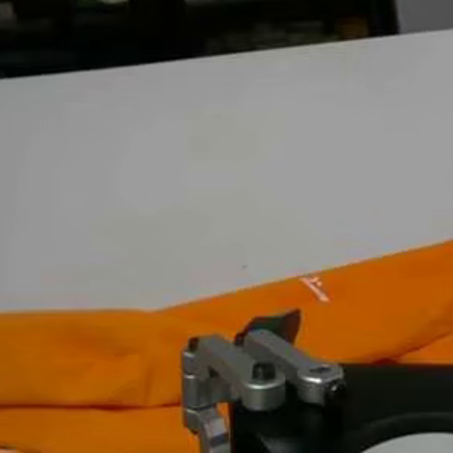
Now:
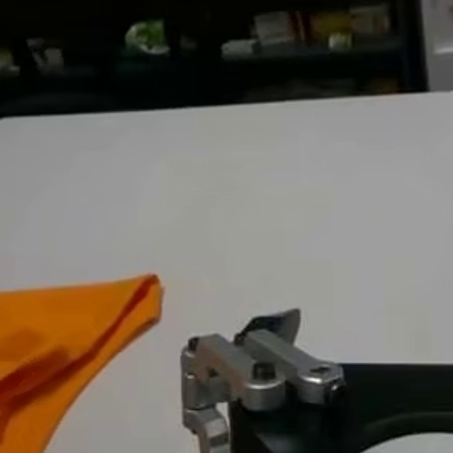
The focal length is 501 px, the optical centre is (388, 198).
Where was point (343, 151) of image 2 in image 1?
[311, 99]
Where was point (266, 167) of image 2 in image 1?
[238, 118]
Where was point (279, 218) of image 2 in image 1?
[254, 168]
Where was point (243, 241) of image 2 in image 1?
[222, 191]
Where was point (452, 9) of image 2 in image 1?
out of view
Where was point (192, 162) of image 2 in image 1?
[166, 118]
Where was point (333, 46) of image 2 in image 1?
out of view
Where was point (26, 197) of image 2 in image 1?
[6, 162]
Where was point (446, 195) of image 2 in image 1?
[409, 137]
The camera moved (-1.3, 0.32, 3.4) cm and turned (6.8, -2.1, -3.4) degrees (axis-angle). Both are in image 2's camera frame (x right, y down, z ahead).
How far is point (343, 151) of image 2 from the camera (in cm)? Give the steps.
Match in image 1: (311, 99)
Lens distortion: small
With the camera's turn undone = (311, 99) rotated by (-6.8, 2.1, 3.4) degrees = (335, 156)
Parallax in x = 335 - 343 = -8 px, too small to triangulate
Depth by eye ≈ 55.1 cm
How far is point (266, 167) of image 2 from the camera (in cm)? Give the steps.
Match in image 1: (238, 118)
Lens distortion: small
With the camera's turn undone = (238, 118) rotated by (-6.8, 2.1, 3.4) degrees = (263, 171)
Parallax in y = 171 - 167 = 4 px, too small to triangulate
Depth by eye ≈ 54.6 cm
